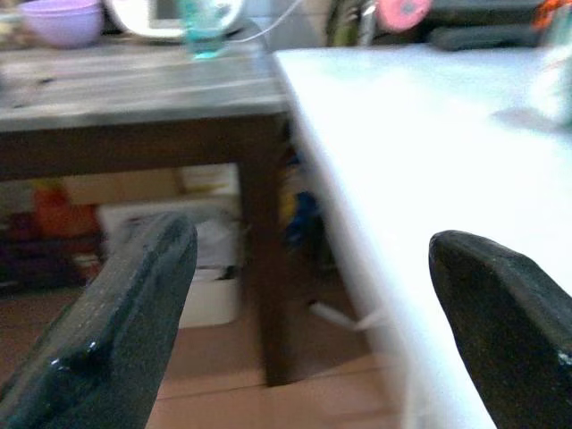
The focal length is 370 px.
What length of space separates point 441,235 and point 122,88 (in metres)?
0.51

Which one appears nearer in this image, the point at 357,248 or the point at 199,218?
the point at 357,248

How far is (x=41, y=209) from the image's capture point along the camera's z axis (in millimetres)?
977

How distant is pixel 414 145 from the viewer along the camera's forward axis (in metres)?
0.33

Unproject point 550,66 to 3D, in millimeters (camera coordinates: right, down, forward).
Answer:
(244, -136, 339)

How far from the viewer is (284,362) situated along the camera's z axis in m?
0.83

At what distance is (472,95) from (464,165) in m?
0.21

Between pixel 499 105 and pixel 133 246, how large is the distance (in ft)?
1.51

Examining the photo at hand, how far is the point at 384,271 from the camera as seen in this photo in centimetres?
20.3

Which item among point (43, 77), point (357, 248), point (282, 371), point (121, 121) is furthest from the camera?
point (282, 371)

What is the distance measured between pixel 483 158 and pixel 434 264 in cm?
24.8

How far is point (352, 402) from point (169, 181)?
727 mm

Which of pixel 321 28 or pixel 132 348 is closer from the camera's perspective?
pixel 132 348

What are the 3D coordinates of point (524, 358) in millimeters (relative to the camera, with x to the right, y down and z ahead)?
(41, 26, 64)

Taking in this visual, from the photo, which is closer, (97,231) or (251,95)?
(251,95)

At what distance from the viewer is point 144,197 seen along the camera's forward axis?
1.01 metres

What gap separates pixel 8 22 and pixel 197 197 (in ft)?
1.76

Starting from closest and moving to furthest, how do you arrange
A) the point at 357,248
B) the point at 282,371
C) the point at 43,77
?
the point at 357,248 → the point at 43,77 → the point at 282,371

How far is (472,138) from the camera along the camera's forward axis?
342mm

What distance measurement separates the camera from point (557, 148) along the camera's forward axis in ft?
1.05

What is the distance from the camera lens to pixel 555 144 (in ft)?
1.08

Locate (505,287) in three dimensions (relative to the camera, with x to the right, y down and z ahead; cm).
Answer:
(4.1, 1.5, 6.9)

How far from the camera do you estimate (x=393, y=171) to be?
28.9cm
